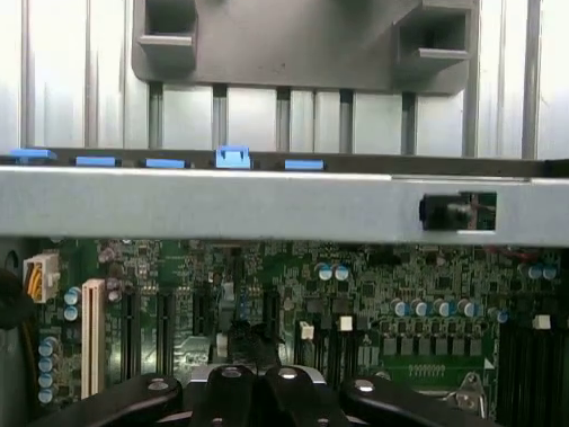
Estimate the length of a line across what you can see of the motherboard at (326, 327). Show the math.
Physical size ≈ 27.4 cm
Endpoints: (39, 323), (499, 331)
Size in the image = √((499 - 39)² + (331 - 323)²) = 460 px
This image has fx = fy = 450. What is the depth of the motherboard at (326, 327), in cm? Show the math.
Depth = focal length × physical size / size in the image = 450 × 27.4 / 460 = 26.8 cm
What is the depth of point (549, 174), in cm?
26.2
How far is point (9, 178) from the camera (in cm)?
10.6
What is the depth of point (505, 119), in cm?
28.2
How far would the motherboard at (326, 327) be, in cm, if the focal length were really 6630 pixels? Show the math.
Depth = focal length × physical size / size in the image = 6630 × 27.4 / 460 = 394.9 cm
